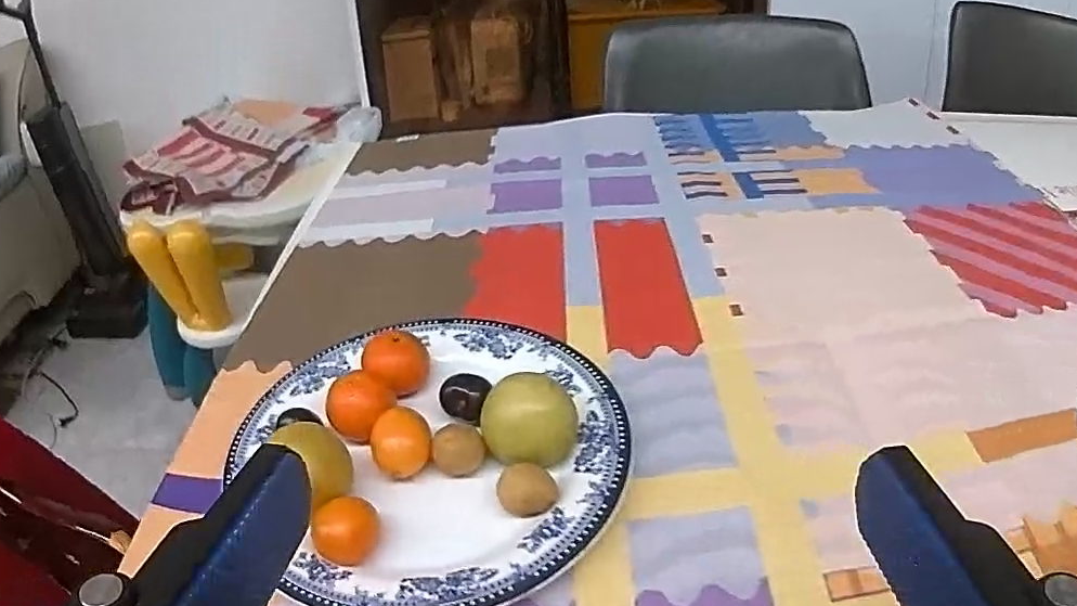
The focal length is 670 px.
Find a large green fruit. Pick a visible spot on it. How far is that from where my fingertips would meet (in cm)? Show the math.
Where the fingertips would meet: at (581, 436), depth ≈ 13.1 cm
Large green fruit: at (527, 413), depth ≈ 31.3 cm
Ahead = object depth - fingertip depth = 31.3 - 13.1 = 18.2 cm
Right of the fingertips ≈ -2.7 cm
Down from the fingertips ≈ 3.7 cm
Total distance = √(ahead² + right² + down²) = √(18.2² + (-2.7)² + 3.7²) = 18.8 cm
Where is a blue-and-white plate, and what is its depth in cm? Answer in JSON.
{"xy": [449, 559], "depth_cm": 27.7}
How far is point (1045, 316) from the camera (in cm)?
41.1
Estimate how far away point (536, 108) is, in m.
1.485
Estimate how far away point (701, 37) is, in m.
0.812
